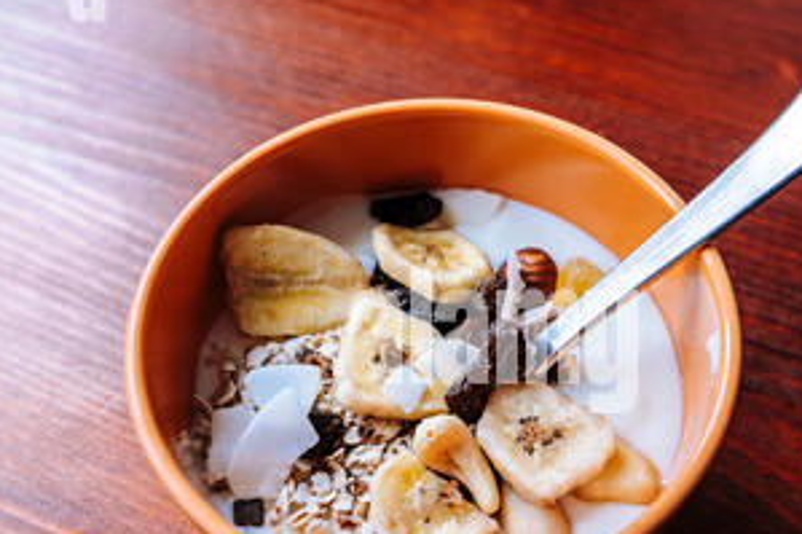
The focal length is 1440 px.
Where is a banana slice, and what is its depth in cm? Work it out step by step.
Location: (288, 280)
Edges: (223, 261), (358, 293)
Apparent size = √((358 − 223)² + (293 − 261)²) = 139 px
True size ≈ 3.2 cm
Distance = focal length × true size / apparent size = 1440 × 3.2 / 139 = 33.2 cm
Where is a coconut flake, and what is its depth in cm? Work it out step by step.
Location: (272, 446)
Edges: (240, 497), (299, 395)
Apparent size = √((299 − 240)² + (497 − 395)²) = 118 px
True size ≈ 2.6 cm
Distance = focal length × true size / apparent size = 1440 × 2.6 / 118 = 31.7 cm
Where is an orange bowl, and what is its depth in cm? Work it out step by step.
Location: (433, 165)
Edges: (132, 309), (738, 326)
Apparent size = √((738 − 132)² + (326 − 309)²) = 606 px
True size ≈ 13.9 cm
Distance = focal length × true size / apparent size = 1440 × 13.9 / 606 = 33.0 cm
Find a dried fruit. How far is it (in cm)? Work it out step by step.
Location: (419, 301)
Edges: (374, 277), (460, 323)
Apparent size = √((460 − 374)² + (323 − 277)²) = 98 px
True size ≈ 2.3 cm
Distance = focal length × true size / apparent size = 1440 × 2.3 / 98 = 33.8 cm
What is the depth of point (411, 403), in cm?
31.8
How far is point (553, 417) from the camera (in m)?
0.319
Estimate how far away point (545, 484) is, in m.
0.308
